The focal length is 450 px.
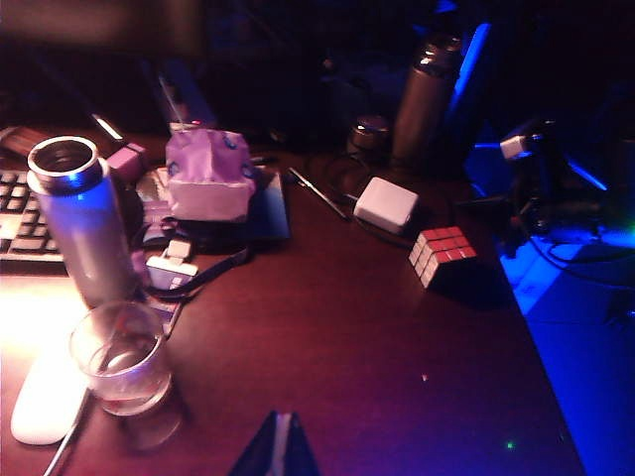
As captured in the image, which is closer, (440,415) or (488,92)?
(440,415)

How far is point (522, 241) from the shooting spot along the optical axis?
47.2 centimetres

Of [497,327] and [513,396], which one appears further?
[497,327]

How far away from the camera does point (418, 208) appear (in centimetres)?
72.3

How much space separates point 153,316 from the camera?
1.446 ft

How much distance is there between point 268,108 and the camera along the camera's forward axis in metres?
0.83

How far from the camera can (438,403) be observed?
19.90 inches

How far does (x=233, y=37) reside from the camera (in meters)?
0.94

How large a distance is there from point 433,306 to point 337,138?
376 millimetres

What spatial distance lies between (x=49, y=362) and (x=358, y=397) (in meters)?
0.32

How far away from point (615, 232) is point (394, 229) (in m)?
0.29

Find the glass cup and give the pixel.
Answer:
(122, 358)

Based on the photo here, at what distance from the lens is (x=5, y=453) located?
41.3 cm

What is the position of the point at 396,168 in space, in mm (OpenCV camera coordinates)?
(121, -123, 775)

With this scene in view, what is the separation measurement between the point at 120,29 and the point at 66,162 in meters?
0.32

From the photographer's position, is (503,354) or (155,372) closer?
(155,372)

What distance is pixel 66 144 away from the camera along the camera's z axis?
41.8 centimetres

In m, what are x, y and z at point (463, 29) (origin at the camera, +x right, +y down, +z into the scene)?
(0.273, -0.416, 0.897)
